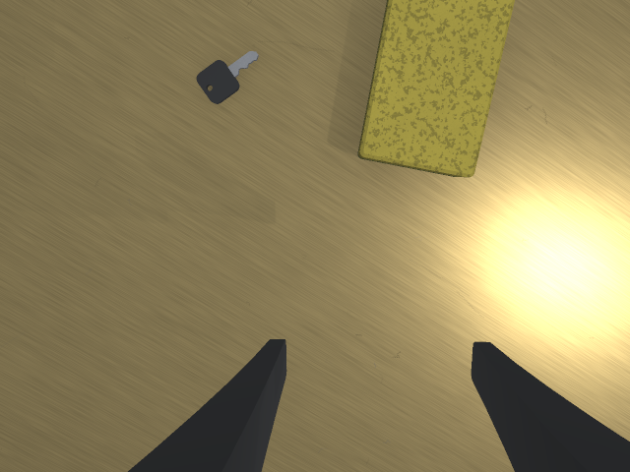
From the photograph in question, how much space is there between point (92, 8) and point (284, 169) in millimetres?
155

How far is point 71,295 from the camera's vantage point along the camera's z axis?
30.3 cm

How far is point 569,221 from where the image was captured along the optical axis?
0.898 ft

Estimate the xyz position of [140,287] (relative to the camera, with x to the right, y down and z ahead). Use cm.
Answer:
(-11.9, 3.6, 29.9)

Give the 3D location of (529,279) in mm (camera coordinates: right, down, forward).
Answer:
(149, 30, 281)

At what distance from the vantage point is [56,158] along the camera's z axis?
0.949 feet

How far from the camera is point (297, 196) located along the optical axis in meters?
0.283

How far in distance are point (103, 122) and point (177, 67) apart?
2.38 inches

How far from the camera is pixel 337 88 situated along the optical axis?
0.271 metres

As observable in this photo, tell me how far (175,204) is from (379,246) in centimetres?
14.0

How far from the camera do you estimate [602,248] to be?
0.901 feet

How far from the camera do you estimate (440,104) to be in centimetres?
23.5

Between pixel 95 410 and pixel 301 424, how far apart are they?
0.149 metres

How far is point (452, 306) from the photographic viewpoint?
0.943 feet
